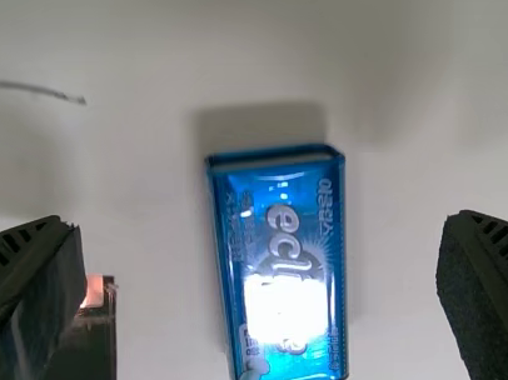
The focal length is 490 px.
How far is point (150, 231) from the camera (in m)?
0.148
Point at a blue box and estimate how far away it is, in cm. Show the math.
Pixel: (280, 275)
Edges: (221, 279), (344, 265)
Size in the image = √((344 − 221)² + (279 − 265)²) = 124 px
Physical size ≈ 3.8 cm
Depth = focal length × physical size / size in the image = 490 × 3.8 / 124 = 15.0 cm
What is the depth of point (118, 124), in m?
0.135
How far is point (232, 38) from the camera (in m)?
0.134
